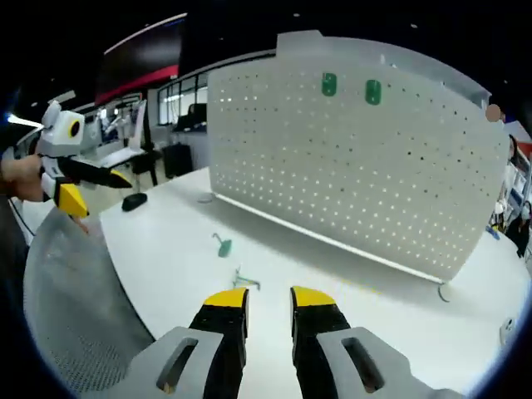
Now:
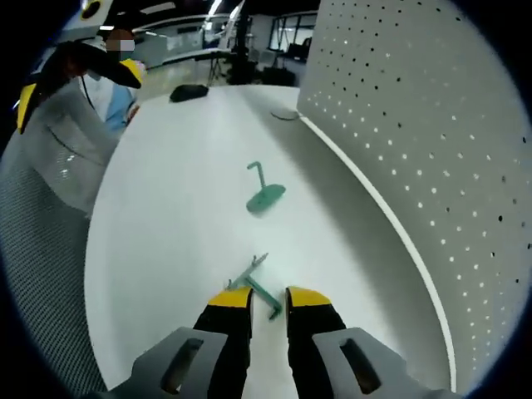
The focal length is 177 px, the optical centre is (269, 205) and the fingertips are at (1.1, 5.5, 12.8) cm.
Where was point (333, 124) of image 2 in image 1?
[241, 194]
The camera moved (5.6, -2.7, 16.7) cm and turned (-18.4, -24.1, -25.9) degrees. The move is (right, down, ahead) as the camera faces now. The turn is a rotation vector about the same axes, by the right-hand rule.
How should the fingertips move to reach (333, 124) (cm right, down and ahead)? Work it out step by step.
In image 1: (241, 194)
Lens distortion: too large to triangulate
Depth ~ 24.6 cm
Right of the camera ~ 10.3 cm
Down from the camera ~ -13.0 cm
Offset = (right, down, depth) - fingertips = (10.3, -13.0, 24.6) - (1.1, 5.5, 12.8) = (9.2, -18.5, 11.8) cm
Between the fingers? no
